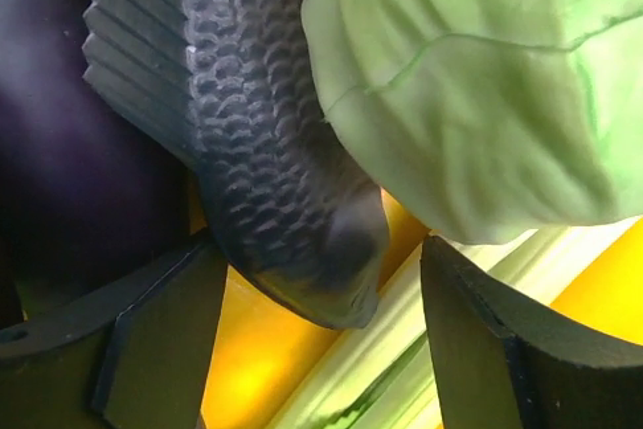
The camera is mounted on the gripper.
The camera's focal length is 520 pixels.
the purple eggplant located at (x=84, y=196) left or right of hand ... left
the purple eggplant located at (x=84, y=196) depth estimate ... 110 mm
